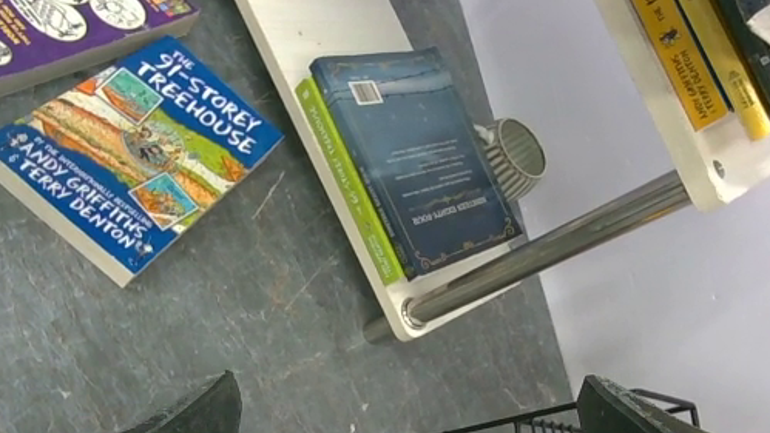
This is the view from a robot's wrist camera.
Query: If the yellow book seen at (658, 11) is dragged toward the lime-green book seen at (335, 151), which side of the yellow book seen at (658, 11) trails, left or right?
Result: right
Query: If a laser pointer's dot moved from the lime-green book seen at (335, 151) to the yellow book seen at (658, 11) on a screen displaying this picture, would it travel right or left?
Result: right
